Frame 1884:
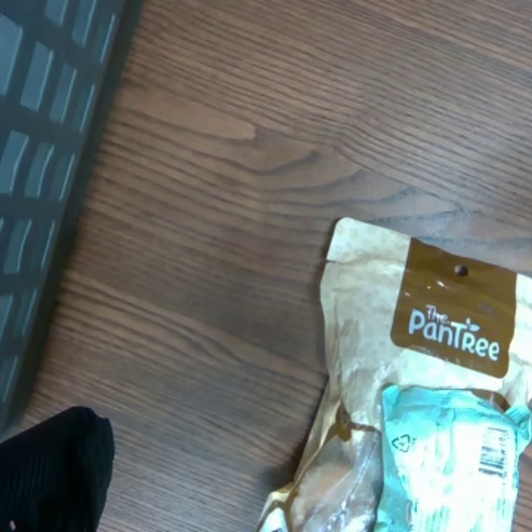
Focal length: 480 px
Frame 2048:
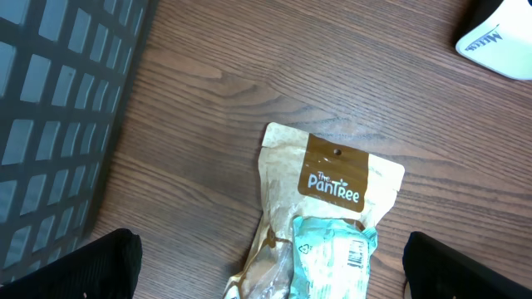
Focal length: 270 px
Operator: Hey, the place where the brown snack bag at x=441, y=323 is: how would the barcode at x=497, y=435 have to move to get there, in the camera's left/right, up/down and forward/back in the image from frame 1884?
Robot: Left: 0.9 in, up: 2.1 in, forward: 0.8 in
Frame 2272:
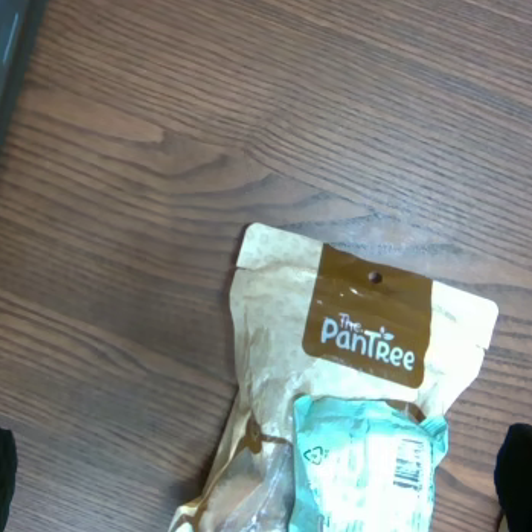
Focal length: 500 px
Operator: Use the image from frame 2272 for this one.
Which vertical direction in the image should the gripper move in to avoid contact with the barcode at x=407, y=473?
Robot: Up
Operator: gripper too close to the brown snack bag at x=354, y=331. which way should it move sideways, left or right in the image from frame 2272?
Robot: Left
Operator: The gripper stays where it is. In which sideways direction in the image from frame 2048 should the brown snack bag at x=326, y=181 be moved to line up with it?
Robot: Left
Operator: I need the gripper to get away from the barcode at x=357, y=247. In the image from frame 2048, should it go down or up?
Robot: Up
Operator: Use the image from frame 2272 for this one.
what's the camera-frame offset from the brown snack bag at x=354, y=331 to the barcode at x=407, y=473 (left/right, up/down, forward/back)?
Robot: Right: 0.8 in, down: 2.6 in, back: 0.9 in
